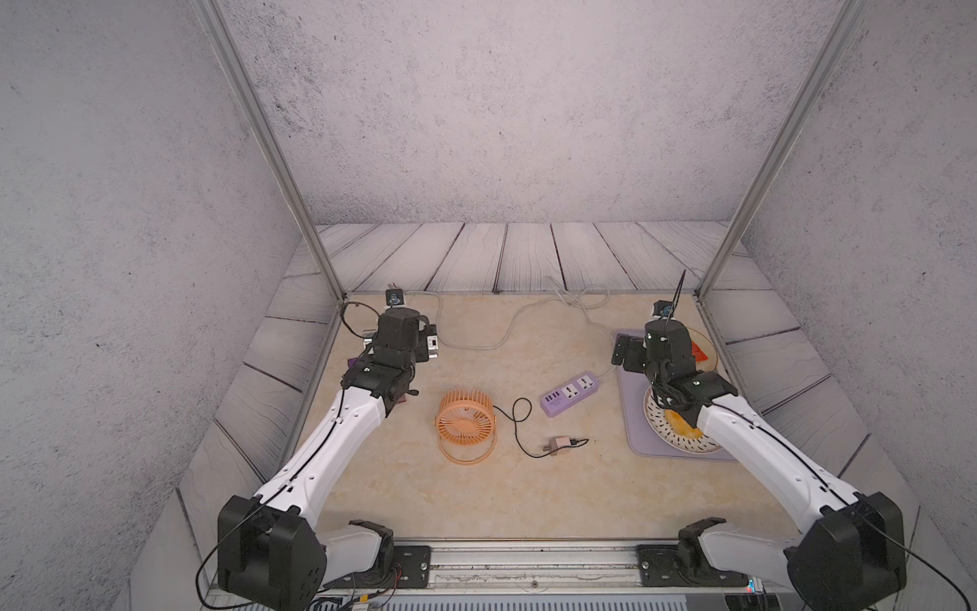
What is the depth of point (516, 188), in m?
1.00
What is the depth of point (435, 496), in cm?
83.8
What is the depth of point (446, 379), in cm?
103.3
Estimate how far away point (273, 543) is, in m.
0.40
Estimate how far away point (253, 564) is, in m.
0.42
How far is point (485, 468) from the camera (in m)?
0.88
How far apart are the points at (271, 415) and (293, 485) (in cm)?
56.9
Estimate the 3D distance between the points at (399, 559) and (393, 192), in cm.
84.7
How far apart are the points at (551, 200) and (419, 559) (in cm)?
88.5
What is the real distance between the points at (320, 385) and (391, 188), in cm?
55.6
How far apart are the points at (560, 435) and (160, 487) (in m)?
0.76
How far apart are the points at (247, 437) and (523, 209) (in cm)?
85.1
